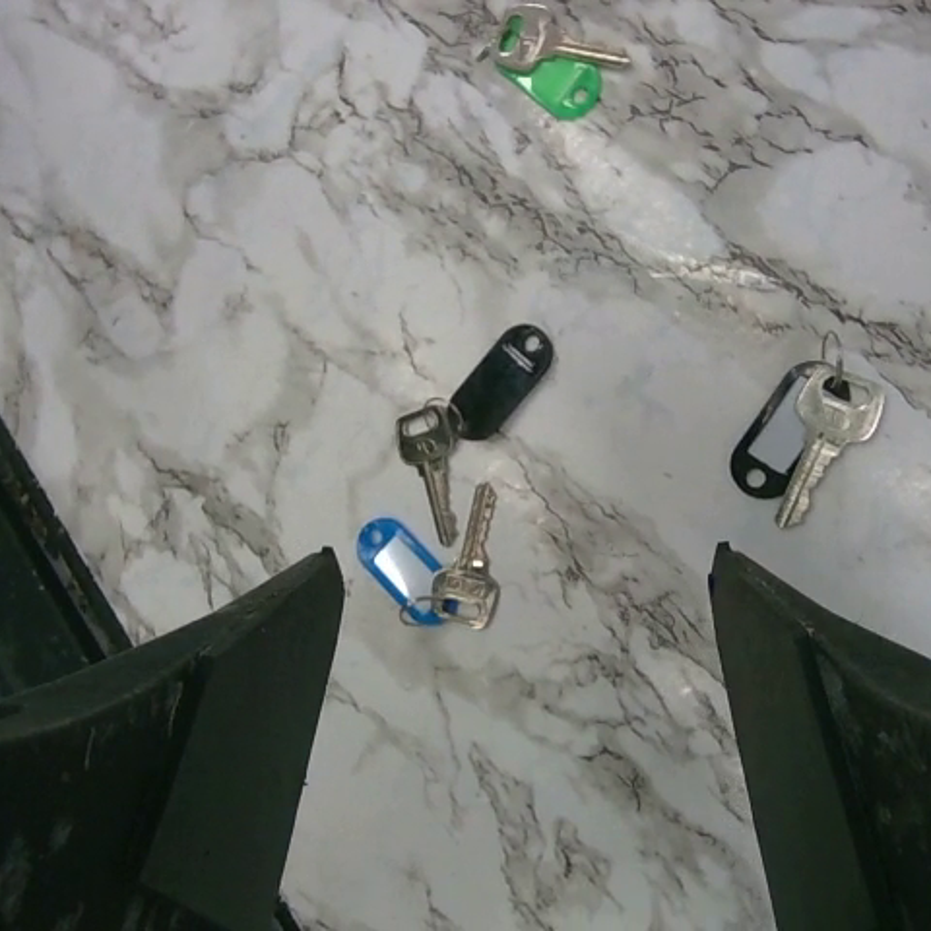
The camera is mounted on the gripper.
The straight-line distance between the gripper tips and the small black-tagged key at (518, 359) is 6 inches.
